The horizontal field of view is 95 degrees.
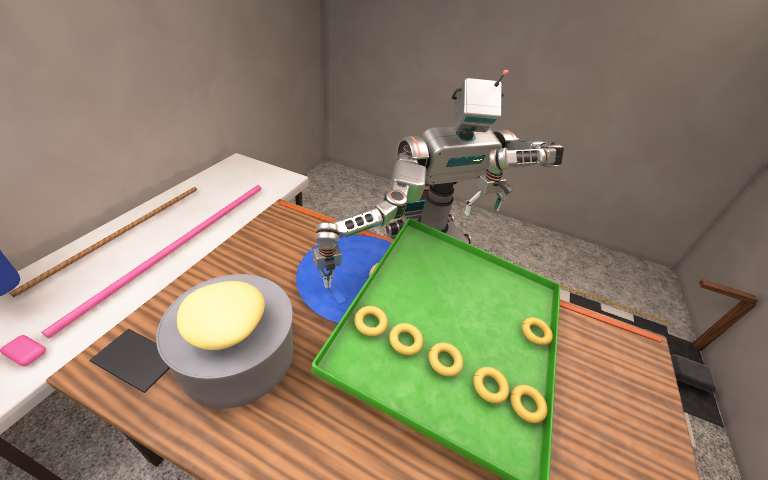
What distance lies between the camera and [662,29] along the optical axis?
2225mm

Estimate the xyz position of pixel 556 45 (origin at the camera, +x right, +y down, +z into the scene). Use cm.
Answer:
(121.1, -136.5, 248.7)

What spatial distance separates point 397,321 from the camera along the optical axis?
1296 mm

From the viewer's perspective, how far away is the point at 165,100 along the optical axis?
1960mm

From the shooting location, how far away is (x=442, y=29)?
2.714 m

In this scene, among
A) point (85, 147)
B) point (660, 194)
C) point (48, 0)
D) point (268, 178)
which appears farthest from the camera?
point (660, 194)

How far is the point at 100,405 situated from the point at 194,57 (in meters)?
1.844

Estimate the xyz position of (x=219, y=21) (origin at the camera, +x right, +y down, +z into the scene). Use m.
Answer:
(-0.978, -1.299, 2.107)

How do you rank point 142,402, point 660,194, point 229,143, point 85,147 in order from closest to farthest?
point 142,402 → point 85,147 → point 229,143 → point 660,194

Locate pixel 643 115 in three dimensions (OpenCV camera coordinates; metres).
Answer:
(1.841, -0.883, 2.513)

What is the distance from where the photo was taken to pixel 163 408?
3.474 ft

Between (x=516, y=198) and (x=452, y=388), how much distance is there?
247.0 centimetres

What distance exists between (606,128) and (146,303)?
3069 millimetres

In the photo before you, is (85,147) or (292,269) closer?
(292,269)

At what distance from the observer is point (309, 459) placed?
99.6 centimetres

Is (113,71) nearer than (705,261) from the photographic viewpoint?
Yes

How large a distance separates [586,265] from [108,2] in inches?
135.85

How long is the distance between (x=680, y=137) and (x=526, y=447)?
101.42 inches

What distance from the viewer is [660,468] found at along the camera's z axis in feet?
3.520

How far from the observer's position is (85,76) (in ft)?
5.171

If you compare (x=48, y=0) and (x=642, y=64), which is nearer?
(x=48, y=0)

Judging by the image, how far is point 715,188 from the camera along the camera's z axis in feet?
8.484

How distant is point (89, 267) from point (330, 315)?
3.764ft
